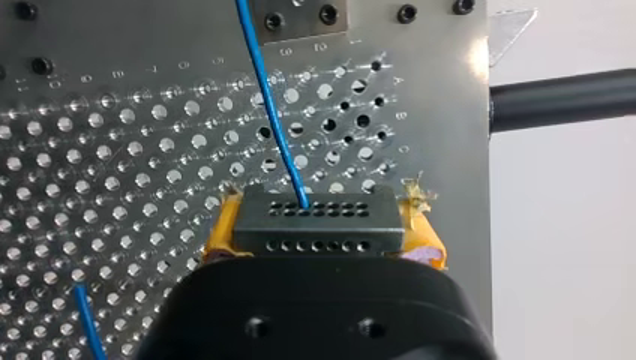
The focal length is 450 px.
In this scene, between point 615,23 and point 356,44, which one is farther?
point 615,23

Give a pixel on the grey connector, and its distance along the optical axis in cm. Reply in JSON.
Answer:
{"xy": [314, 219], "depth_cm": 11.7}

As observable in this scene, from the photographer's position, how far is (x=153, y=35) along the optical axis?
26.0cm

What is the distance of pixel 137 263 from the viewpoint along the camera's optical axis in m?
0.30

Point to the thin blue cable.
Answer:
[276,128]

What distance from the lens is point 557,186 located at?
1.019ft

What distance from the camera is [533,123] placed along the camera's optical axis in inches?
11.59

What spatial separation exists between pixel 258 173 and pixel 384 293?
209 mm

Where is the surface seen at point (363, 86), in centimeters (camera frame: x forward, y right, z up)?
(26.2, 2.8, 5.8)

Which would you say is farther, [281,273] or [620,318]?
[620,318]

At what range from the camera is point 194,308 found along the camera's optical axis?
7.6cm

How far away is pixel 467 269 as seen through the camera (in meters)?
0.29

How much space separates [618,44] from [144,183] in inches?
12.33

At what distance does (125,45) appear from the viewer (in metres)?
0.26

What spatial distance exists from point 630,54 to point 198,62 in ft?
0.89

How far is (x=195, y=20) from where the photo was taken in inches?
10.12

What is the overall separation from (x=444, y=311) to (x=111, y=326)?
0.30 meters

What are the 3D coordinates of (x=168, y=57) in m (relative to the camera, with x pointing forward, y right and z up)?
(0.264, -0.087, 0.074)
